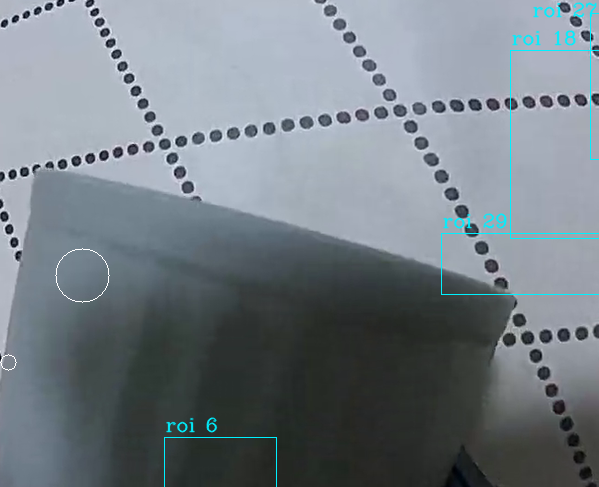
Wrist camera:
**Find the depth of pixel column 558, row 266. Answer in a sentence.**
Looking through the camera, pixel column 558, row 266 is about 12.9 cm away.

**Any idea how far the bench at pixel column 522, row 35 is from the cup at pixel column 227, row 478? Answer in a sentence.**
The segment joining the bench at pixel column 522, row 35 and the cup at pixel column 227, row 478 has a length of 12.8 cm.

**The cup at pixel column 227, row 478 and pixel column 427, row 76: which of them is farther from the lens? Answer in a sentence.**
From the camera's viewpoint, the farther of the cup at pixel column 227, row 478 and pixel column 427, row 76 is pixel column 427, row 76.

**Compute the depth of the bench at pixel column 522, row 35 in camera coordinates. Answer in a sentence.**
Looking through the camera, the bench at pixel column 522, row 35 is about 13.5 cm away.

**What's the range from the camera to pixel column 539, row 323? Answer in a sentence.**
From the lens, pixel column 539, row 323 is about 12.9 cm away.

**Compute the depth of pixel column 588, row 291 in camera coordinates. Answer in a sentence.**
Relative to the camera, pixel column 588, row 291 sits at a depth of 12.7 cm.

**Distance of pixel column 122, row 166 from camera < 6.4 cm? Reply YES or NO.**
NO.

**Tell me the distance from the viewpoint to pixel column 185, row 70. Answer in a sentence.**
Pixel column 185, row 70 lies at roughly 15.2 cm from the camera.

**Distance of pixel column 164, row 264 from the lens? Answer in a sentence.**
The distance from the camera to pixel column 164, row 264 is 6.6 cm.

